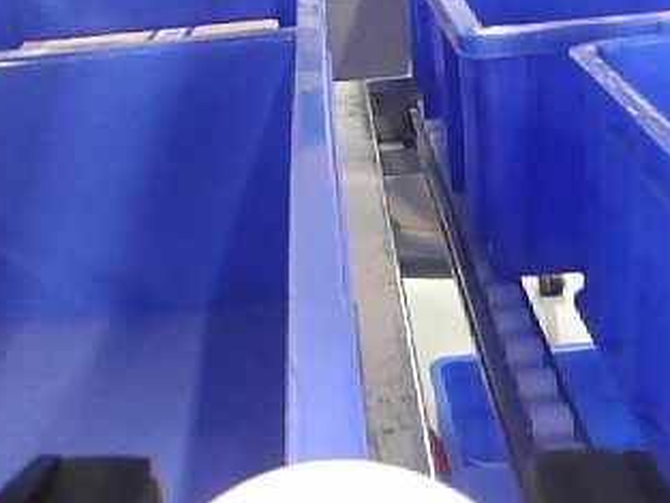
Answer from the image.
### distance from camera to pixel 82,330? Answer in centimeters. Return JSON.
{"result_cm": 64.8}

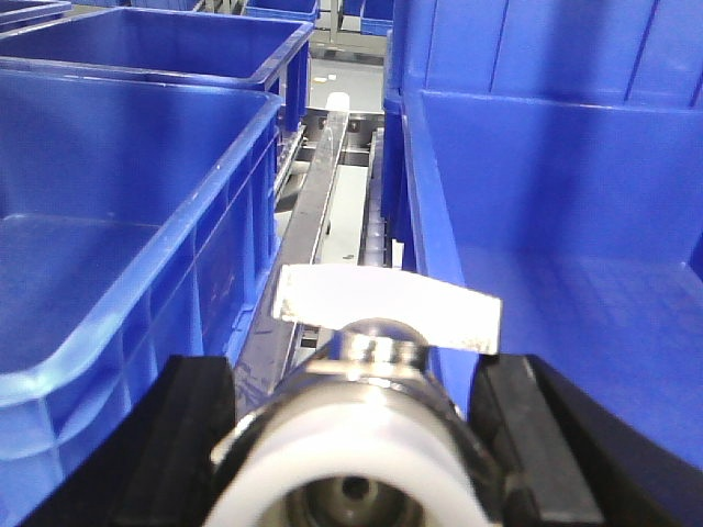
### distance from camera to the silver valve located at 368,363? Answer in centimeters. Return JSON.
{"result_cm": 10.7}

